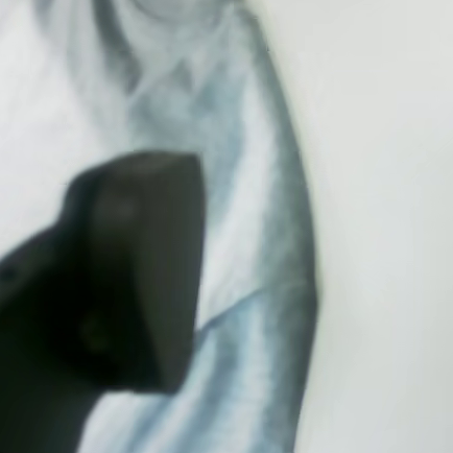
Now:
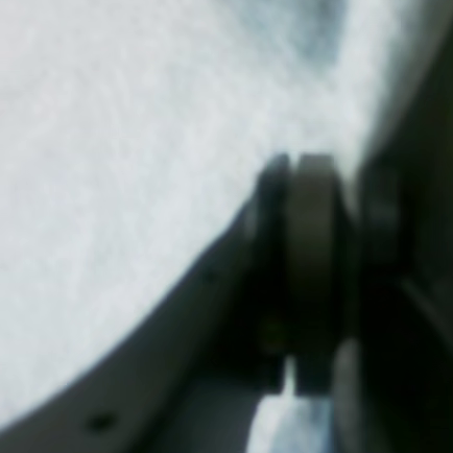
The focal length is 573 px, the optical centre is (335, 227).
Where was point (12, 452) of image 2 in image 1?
on the gripper
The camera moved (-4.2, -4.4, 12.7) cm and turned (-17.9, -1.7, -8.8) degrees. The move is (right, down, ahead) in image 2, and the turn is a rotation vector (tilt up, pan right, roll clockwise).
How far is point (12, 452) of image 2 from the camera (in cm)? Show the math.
Match in image 1: it moves with the camera, so can't triangulate
Depth ≈ 5.5 cm
